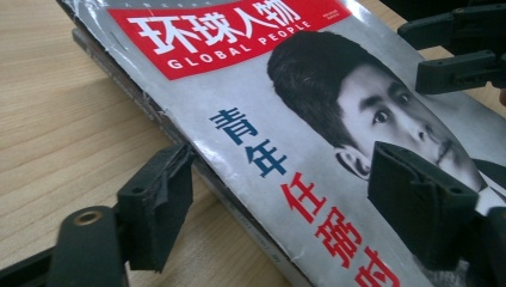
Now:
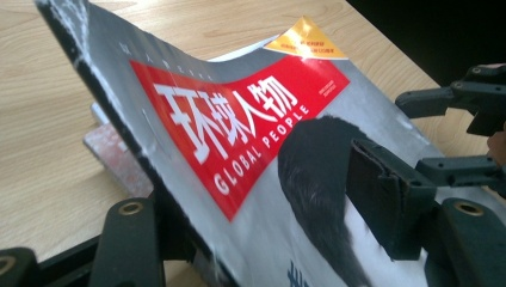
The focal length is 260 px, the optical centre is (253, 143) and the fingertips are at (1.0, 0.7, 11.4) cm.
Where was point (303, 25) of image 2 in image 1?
out of view
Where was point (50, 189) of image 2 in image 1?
[46, 91]
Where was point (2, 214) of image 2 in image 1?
[1, 104]
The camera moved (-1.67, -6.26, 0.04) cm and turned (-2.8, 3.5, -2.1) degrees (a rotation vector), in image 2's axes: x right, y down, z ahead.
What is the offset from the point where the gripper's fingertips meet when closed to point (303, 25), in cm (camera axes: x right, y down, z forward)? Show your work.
Same point in image 1: out of view, so can't triangulate
Estimated depth ≈ 21.0 cm
Right of the camera = (x - centre x) × depth / focal length = (303 - 253) × 21.0 / 260 = 4.0 cm
Down from the camera = (y - centre y) × depth / focal length = (25 - 143) × 21.0 / 260 = -9.5 cm
Offset = (right, down, depth) - fingertips = (4.0, -9.5, 21.0) - (1.0, 0.7, 11.4) = (3.0, -10.2, 9.6) cm
Between the fingers? no
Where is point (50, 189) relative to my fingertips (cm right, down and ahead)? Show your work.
Same point in image 1: (46, 91)
Lens distortion: small
Corrected for the turn = (46, 91) rotated by (2.8, -3.5, 2.1) degrees = (18, 66)
Shift in y = 66 - 189 = -123 px
Pixels from centre = 66 - 143 = -77 px
Depth = (focal length × move down - pixels from centre × move ahead) / shift = (260 × (-6.26) - (-77) × 0.04) / (-123) = (-1627.6 - (-3.08)) / (-123) = -1624.52 / (-123) = 13.2 cm
Right of the camera = (x - centre x) × depth / focal length = (50 - 253) × 13.2 / 260 = -10.3 cm
Down from the camera = (y - centre y) × depth / focal length = (189 - 143) × 13.2 / 260 = 2.3 cm
Offset = (right, down, depth) - fingertips = (-10.3, 2.3, 13.2) - (1.0, 0.7, 11.4) = (-11.3, 1.6, 1.8) cm
Between the fingers? no
